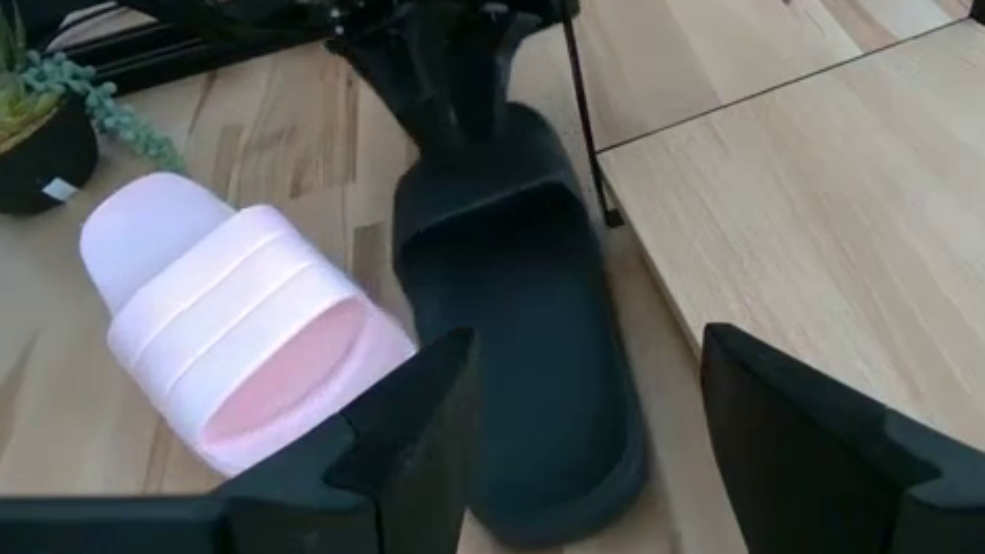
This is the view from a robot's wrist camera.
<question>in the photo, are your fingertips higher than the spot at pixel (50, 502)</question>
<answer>Yes.</answer>
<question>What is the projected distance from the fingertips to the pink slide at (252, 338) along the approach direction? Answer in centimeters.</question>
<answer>15.8 centimeters in the pointing direction.</answer>
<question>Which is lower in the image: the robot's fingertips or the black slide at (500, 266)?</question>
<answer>In the image, the robot's fingertips appear lower than the black slide at (500, 266).</answer>
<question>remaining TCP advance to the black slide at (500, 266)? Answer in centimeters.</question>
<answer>19.3 centimeters from the fingertips.</answer>
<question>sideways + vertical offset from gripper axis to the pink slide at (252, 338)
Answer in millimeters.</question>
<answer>Shift 130 millimeters left and 86 millimeters down.</answer>
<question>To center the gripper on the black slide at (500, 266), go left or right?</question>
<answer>I'm going with left.</answer>
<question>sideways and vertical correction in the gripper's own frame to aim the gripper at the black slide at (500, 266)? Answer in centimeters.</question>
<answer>Move 2.6 centimeters left and 6.8 centimeters down.</answer>
